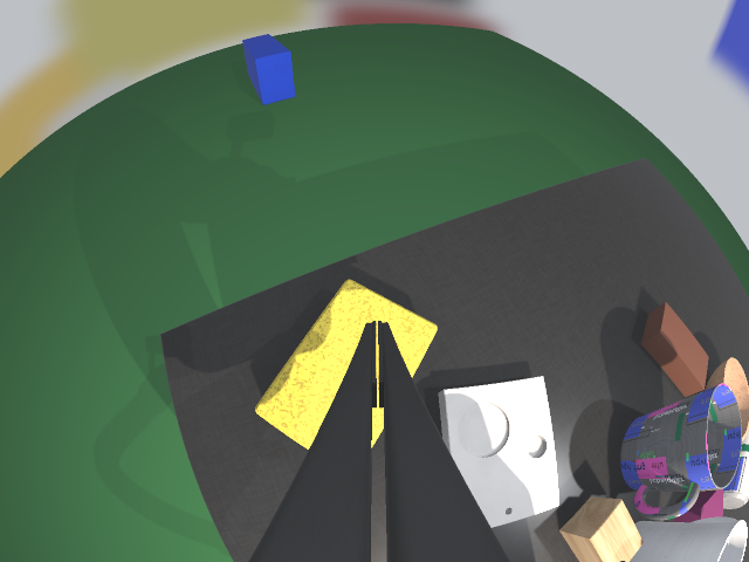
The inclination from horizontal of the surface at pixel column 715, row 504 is 1°.
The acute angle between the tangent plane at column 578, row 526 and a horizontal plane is 90°.
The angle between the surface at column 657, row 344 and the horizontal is 90°.
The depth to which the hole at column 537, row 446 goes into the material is 5 millimetres.
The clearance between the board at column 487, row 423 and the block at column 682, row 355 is 151 millimetres.
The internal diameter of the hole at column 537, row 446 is 17 millimetres.
